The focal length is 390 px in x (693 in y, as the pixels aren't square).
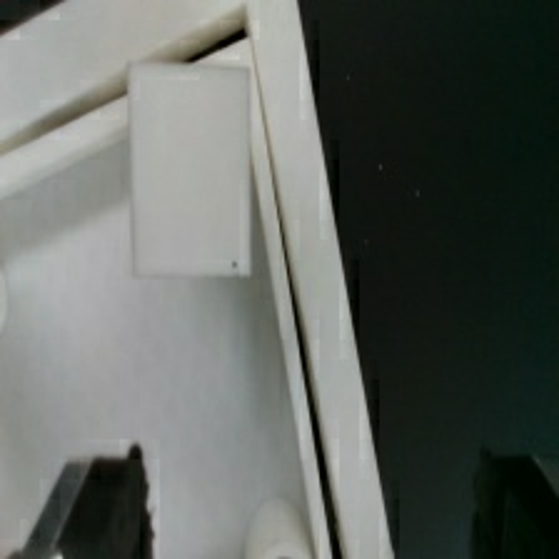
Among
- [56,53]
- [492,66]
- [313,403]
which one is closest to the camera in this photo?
[56,53]

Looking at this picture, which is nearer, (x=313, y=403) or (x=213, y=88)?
(x=213, y=88)

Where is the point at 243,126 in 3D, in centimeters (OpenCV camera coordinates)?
(-1.1, -2.3, 10.7)

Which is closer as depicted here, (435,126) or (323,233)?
(323,233)

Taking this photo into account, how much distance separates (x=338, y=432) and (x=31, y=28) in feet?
0.511

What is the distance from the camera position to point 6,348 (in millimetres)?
184

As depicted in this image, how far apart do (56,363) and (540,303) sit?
250 millimetres

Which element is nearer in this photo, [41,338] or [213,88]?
[213,88]

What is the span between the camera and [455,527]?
221 millimetres

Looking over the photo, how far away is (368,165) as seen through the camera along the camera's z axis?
0.657ft

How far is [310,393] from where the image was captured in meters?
0.183

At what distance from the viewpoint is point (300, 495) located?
205mm

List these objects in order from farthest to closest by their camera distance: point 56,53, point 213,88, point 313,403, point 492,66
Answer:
point 492,66, point 313,403, point 56,53, point 213,88

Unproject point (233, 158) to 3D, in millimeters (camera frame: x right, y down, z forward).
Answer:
(-14, -18, 107)

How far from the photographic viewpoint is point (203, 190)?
0.107 m

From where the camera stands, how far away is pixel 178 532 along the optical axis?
0.659ft

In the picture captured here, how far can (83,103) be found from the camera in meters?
0.157

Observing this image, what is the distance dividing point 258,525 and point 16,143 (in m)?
0.143

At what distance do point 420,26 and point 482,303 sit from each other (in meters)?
0.089

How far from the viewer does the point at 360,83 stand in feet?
0.645

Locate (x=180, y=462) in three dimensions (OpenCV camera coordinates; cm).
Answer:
(-5.1, 5.3, 19.8)

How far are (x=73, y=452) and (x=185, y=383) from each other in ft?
0.185

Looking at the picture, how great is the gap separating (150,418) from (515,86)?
8.23 inches
